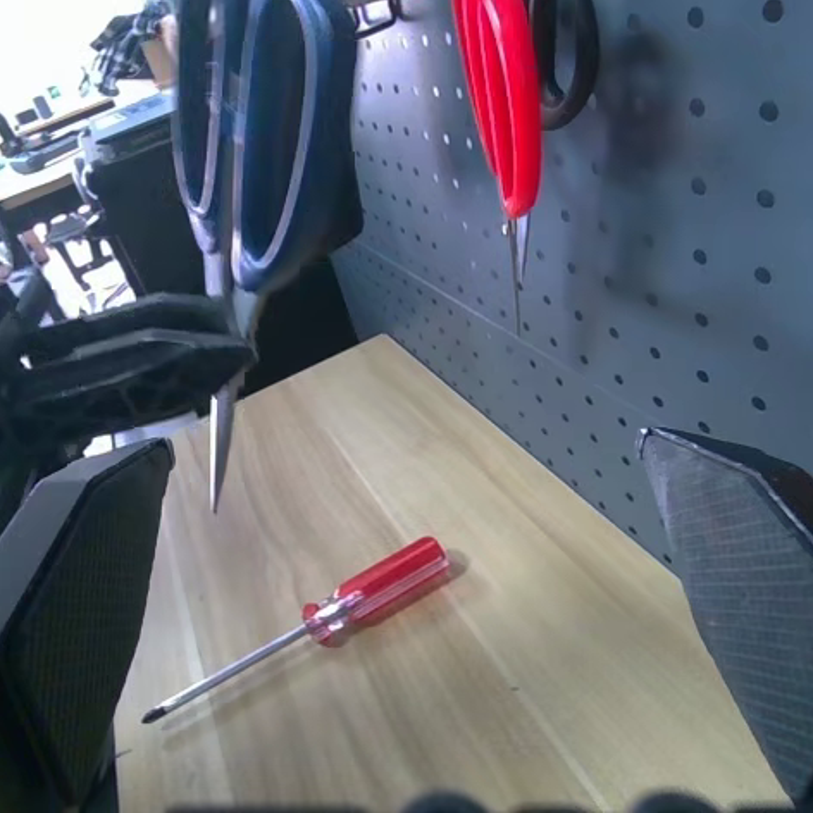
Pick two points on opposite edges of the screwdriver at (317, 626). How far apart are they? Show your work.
True size ≈ 18.4 cm
Edge pixels: (152, 723), (445, 552)
Size in the image = √((445 − 152)² + (723 − 552)²) = 339 px
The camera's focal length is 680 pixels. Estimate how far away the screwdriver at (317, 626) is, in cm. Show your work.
Distance = focal length × true size / size in the image = 680 × 18.4 / 339 = 36.9 cm
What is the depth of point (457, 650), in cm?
33.9
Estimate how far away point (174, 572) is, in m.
0.460
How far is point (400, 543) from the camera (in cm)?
41.2
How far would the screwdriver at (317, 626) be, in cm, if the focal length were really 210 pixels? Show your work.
Distance = focal length × true size / size in the image = 210 × 18.4 / 339 = 11.4 cm
